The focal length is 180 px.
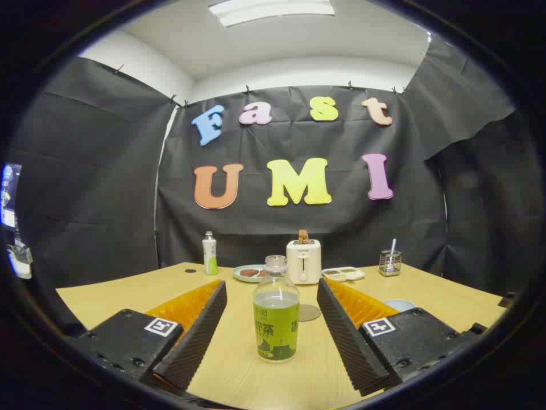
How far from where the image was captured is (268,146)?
102.4cm

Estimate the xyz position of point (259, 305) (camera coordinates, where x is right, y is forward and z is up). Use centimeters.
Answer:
(-1.6, 17.9, -13.1)

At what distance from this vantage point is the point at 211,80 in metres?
1.329

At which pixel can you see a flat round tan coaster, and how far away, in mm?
(309,312), 361 mm

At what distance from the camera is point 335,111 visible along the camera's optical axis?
991 mm

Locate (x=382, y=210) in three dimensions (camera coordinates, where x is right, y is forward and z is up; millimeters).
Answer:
(586, 857, -30)

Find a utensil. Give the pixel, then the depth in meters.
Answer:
[390,262], 0.563 meters

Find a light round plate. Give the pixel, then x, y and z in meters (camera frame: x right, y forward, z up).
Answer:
(248, 273), at (-0.095, 0.665, -0.306)

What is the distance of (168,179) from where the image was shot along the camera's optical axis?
0.959 meters

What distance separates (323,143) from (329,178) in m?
0.251

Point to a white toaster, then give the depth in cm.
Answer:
[303, 261], 57.9 cm

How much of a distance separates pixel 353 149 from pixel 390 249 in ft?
2.202

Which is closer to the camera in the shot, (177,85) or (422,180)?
(422,180)

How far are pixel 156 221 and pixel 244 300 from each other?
802mm

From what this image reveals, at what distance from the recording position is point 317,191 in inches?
36.74

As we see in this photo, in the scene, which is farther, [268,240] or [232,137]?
[232,137]

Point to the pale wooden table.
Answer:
[133, 299]

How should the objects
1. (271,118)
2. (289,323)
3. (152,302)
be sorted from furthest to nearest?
(271,118)
(152,302)
(289,323)

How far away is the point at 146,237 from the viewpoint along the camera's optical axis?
2.720 ft

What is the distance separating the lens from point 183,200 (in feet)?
3.144

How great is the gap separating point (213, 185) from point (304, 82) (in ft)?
3.783

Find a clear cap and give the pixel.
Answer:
[276, 261]

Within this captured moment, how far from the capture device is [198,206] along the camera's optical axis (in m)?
0.976
